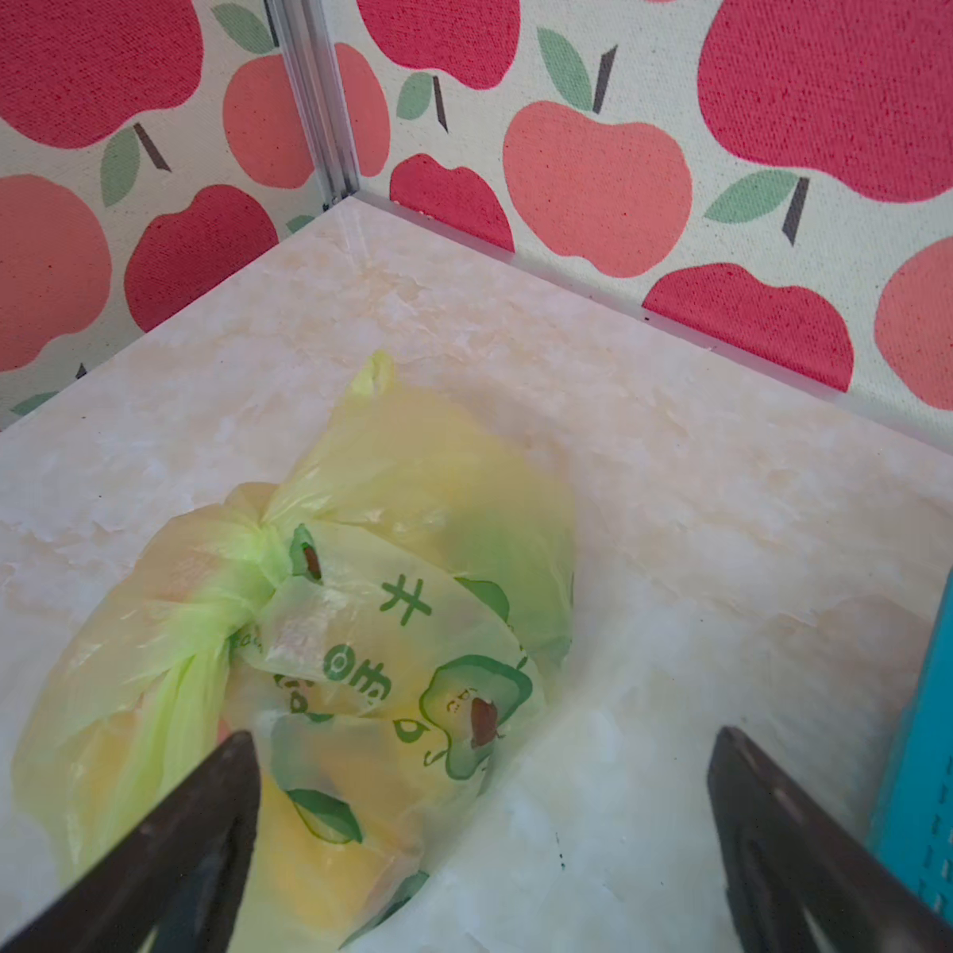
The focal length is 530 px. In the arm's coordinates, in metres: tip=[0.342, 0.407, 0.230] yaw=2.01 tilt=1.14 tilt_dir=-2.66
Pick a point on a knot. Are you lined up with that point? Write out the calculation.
Knot: at (256, 569)
Spot straight below the gripper: (511, 850)
Offset right in the image: about -0.094 m
Offset up in the image: about 0.078 m
Image right, in the arm's axes = (cos(yaw), sin(yaw)) = (cos(2.01), sin(2.01)) = (-0.425, 0.905)
Image up, in the arm's axes = (-sin(yaw), cos(yaw)) = (-0.905, -0.425)
Move = offset right * image right + offset up * image up = -0.094 * (-0.425, 0.905) + 0.078 * (-0.905, -0.425) = (-0.031, -0.118) m
New position = tip + move = (0.342, 0.407) + (-0.031, -0.118) = (0.311, 0.289) m
Distance to move = sqrt((-0.031)^2 + (-0.118)^2) = 0.122 m
Lined up (within 0.02 m)? 0.122 >= 0.02, so no
